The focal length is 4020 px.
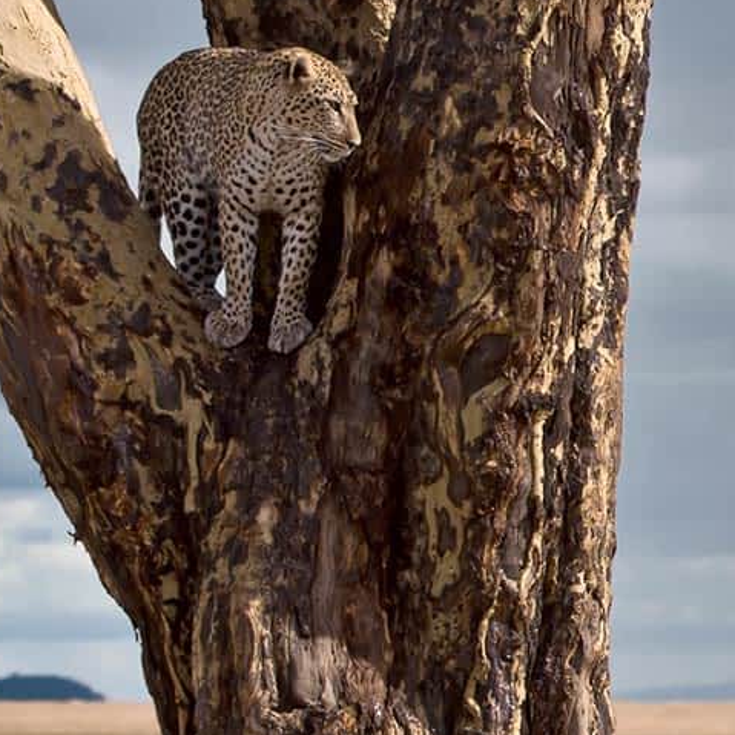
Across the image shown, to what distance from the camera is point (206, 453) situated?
13857 mm

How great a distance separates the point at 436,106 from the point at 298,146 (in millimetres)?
1434

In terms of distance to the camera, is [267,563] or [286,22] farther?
[286,22]

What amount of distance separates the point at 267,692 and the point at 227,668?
10.9 inches

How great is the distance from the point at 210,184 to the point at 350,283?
2.33m

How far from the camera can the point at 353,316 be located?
1369cm

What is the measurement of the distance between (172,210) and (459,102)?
9.26 ft

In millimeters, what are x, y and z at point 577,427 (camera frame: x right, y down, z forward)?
(725, 206, 13876)

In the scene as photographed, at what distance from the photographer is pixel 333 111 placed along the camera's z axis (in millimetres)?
14572

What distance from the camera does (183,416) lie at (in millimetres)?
13925

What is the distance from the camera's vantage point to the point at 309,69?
14875 millimetres

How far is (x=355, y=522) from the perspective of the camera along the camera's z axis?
13465 mm

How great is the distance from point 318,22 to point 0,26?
5.53 feet

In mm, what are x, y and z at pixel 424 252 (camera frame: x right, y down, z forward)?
(189, -384, 13414)

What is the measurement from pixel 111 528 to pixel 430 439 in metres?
1.33

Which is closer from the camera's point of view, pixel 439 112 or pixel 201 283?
pixel 439 112

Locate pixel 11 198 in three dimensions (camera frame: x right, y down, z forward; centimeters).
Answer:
(-128, -60, 1439)

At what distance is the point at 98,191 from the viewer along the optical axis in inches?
576

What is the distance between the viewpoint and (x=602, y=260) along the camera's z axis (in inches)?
551

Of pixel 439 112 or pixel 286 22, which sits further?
pixel 286 22

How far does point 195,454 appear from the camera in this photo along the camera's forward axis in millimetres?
13864
